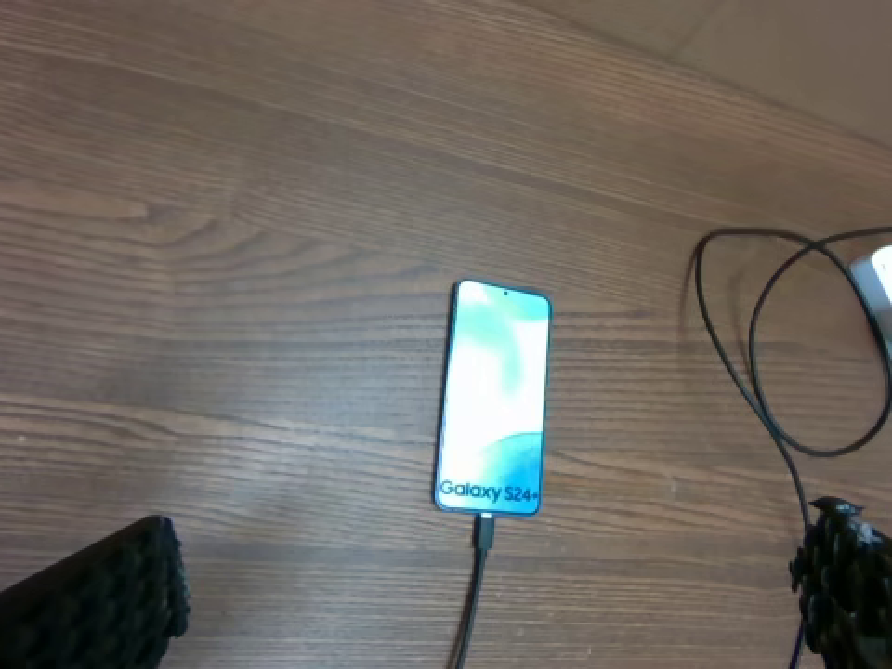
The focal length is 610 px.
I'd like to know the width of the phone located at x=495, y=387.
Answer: About 7.2 centimetres.
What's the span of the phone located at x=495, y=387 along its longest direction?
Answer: About 15.6 centimetres.
